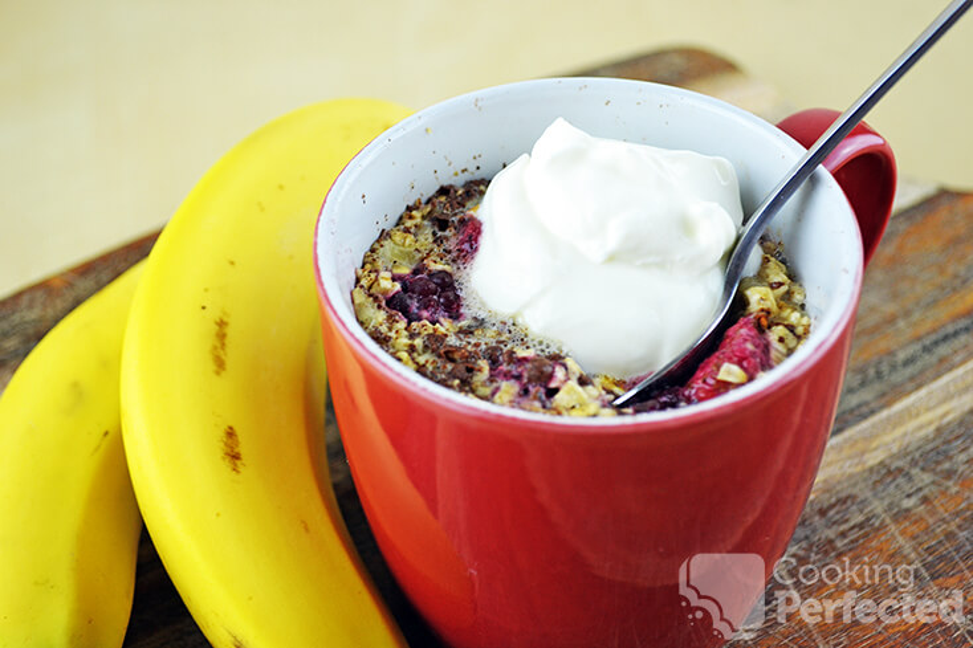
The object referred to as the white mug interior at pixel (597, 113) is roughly 9.3 centimetres long.
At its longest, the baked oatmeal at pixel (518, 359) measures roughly 7.3 centimetres.
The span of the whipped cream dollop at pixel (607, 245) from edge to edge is 4.2 centimetres.
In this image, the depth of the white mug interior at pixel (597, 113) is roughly 28.9 centimetres.
